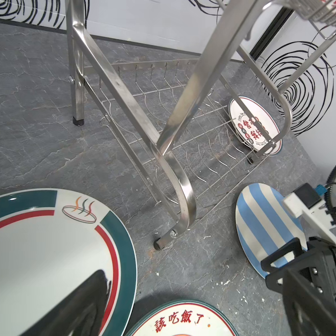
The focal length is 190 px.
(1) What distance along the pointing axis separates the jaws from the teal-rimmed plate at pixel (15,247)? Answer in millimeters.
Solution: 90 millimeters
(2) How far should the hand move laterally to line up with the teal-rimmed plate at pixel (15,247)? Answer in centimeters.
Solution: 19.5 centimeters left
